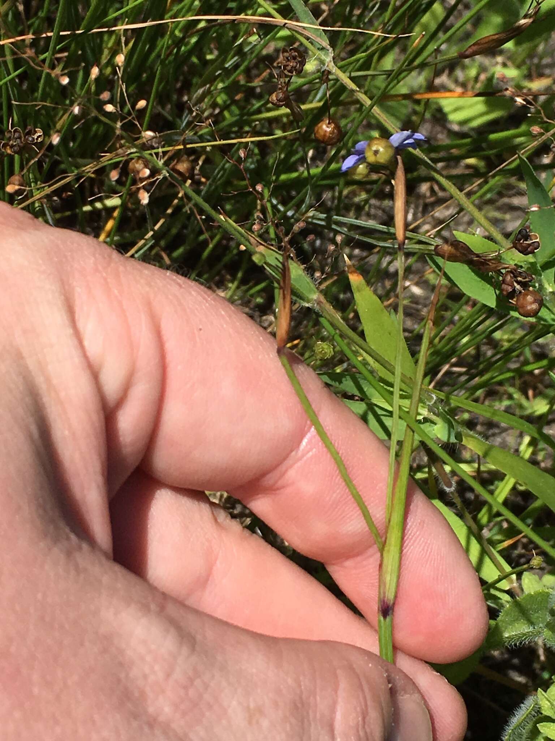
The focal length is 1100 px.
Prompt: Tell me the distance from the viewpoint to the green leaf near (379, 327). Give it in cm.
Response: 16

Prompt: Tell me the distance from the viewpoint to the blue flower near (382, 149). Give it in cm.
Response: 15

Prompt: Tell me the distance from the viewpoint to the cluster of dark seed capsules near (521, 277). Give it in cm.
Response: 15

